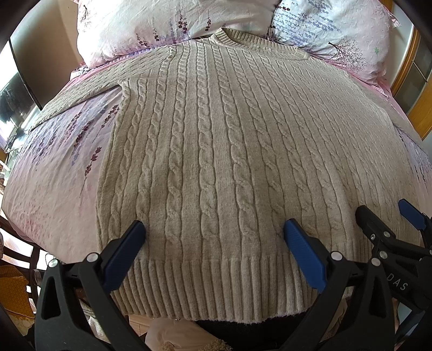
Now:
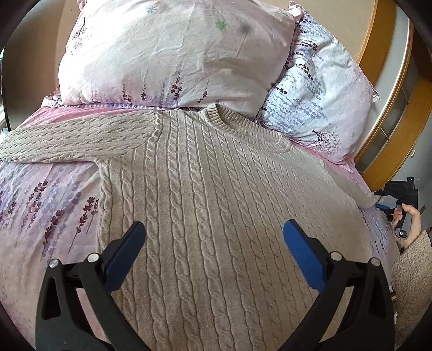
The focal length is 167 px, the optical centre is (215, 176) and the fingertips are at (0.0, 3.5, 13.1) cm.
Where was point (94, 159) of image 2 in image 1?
[118, 81]
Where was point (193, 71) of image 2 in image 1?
[192, 7]
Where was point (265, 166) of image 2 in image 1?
[276, 66]
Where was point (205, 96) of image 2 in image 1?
[210, 24]
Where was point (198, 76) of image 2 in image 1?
[197, 9]
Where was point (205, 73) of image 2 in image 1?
[203, 6]
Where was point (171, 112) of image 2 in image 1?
[184, 42]
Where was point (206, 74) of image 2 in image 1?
[204, 7]
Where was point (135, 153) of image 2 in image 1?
[151, 71]
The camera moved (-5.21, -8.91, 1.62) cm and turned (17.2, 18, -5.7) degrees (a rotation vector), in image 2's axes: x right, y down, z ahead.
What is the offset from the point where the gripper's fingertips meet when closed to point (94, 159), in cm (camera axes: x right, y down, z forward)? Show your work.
Match in image 1: (118, 81)
Lens distortion: too large to triangulate
Depth ~ 16.6 cm
Right of the camera ~ -14.9 cm
Down from the camera ~ -2.1 cm
From the fingertips = (right, down, depth) - fingertips = (-14.9, -2.1, 16.6) - (0.0, 3.5, 13.1) = (-14.9, -5.6, 3.5) cm
Is that point where the fingertips would close? no
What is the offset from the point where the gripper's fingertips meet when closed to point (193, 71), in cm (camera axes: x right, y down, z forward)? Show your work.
Match in image 1: (192, 7)
Lens distortion: too large to triangulate
Depth ~ 26.2 cm
Right of the camera ~ -3.9 cm
Down from the camera ~ -19.5 cm
From the fingertips = (right, down, depth) - fingertips = (-3.9, -19.5, 26.2) - (0.0, 3.5, 13.1) = (-3.9, -23.0, 13.1) cm
Is that point where the fingertips would close? no
